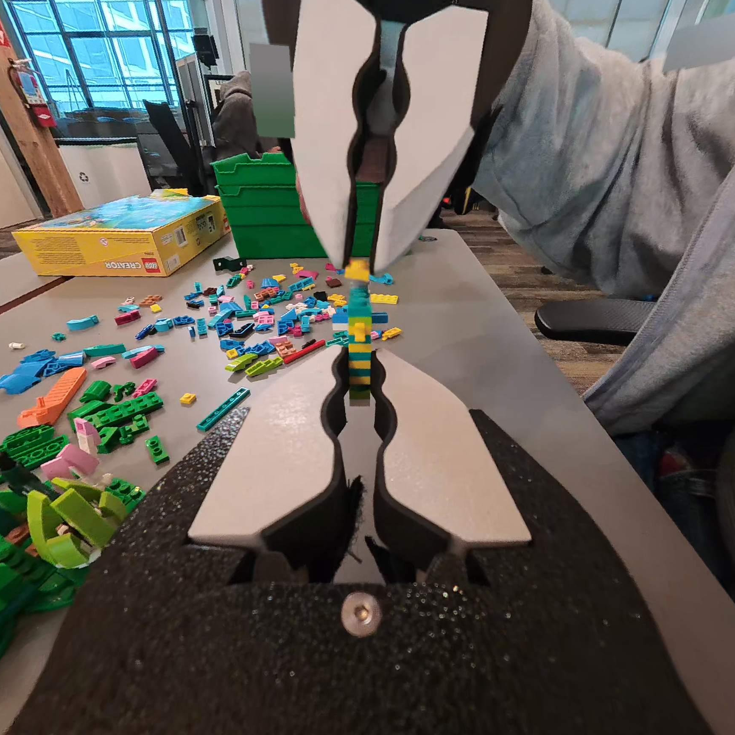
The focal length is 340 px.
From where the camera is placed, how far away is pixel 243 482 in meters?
0.072

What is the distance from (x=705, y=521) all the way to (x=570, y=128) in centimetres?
30.0

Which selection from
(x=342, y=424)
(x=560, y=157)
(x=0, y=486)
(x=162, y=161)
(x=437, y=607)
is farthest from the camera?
(x=162, y=161)

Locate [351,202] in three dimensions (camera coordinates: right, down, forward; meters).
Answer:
(-0.006, -0.053, 0.112)

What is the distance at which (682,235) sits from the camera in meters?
0.257

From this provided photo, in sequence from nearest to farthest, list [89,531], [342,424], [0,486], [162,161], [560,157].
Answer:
1. [342,424]
2. [89,531]
3. [0,486]
4. [560,157]
5. [162,161]

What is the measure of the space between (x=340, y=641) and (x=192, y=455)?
5.2 cm

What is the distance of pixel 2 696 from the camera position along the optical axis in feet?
0.388

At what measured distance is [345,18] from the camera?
0.385 ft

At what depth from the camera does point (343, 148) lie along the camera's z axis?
11.3 centimetres

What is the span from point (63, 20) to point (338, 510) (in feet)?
22.142

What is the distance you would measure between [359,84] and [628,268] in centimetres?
29.1

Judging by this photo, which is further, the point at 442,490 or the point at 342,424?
the point at 342,424

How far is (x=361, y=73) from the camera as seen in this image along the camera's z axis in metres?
0.117

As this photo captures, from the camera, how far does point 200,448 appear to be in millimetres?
80

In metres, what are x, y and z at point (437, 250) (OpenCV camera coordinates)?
(0.115, -0.191, 0.575)

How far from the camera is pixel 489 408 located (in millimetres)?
254

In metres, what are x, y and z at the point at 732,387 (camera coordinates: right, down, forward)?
(0.248, 0.014, 0.241)

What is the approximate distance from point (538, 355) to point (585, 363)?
5.017 ft

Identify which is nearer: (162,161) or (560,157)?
(560,157)

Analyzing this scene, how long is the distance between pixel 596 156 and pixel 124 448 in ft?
1.250

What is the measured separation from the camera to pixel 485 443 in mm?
85
